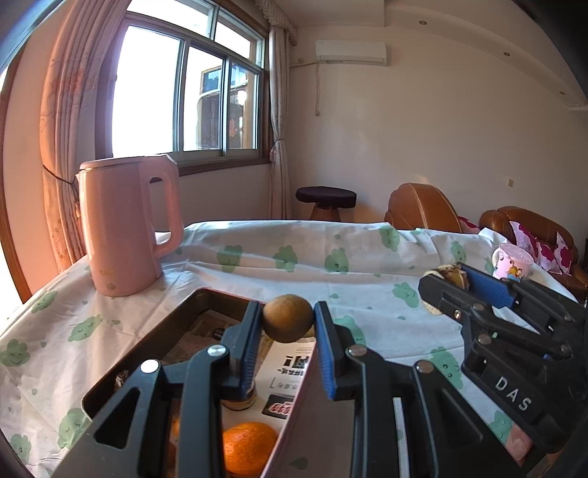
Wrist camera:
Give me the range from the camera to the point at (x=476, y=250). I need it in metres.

0.387

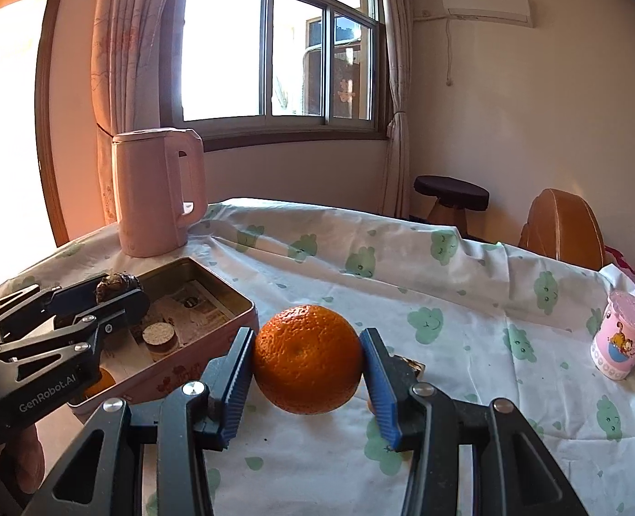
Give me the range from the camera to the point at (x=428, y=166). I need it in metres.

2.280

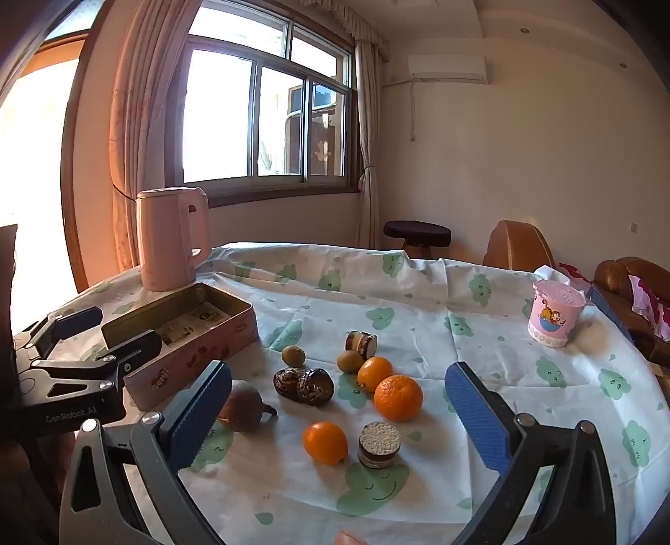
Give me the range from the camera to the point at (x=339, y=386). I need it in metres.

0.261

